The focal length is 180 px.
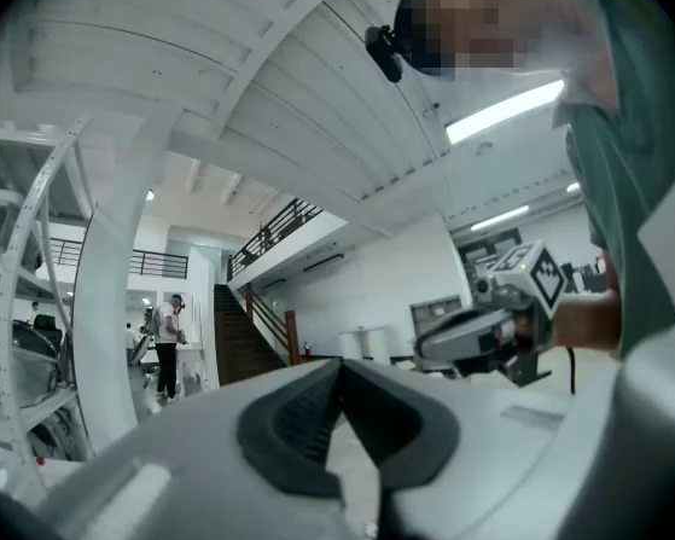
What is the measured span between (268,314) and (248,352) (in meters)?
1.294

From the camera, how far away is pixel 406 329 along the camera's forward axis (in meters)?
3.527

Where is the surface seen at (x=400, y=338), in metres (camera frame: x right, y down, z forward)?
(1.314, 1.433, 3.566)

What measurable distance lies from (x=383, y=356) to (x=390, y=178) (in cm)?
316.1

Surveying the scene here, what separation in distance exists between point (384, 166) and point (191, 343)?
403.7cm

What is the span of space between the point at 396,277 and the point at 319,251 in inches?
79.41

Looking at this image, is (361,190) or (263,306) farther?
(263,306)

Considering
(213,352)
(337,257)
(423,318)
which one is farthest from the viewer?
(337,257)

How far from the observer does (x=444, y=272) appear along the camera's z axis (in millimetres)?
3241

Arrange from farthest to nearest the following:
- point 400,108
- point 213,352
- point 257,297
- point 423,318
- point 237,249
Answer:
1. point 237,249
2. point 257,297
3. point 423,318
4. point 213,352
5. point 400,108

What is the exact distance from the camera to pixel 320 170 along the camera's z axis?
2072mm

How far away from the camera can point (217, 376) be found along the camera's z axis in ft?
7.367

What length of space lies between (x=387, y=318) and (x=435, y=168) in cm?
295.5

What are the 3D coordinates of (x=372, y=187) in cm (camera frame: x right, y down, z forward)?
(52.4, -122.2, 255.9)

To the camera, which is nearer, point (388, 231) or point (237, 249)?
point (388, 231)

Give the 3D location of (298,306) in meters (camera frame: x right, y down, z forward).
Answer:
(-1.178, 1.111, 5.423)

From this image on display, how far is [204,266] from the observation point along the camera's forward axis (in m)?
2.903

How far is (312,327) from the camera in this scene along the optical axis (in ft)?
16.481

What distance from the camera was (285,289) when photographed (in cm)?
588.5

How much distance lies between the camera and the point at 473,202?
326.3 centimetres

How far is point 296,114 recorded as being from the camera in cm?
132.6

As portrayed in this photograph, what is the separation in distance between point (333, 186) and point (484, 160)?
7.811 feet

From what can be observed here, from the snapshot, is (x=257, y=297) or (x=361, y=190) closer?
(x=361, y=190)
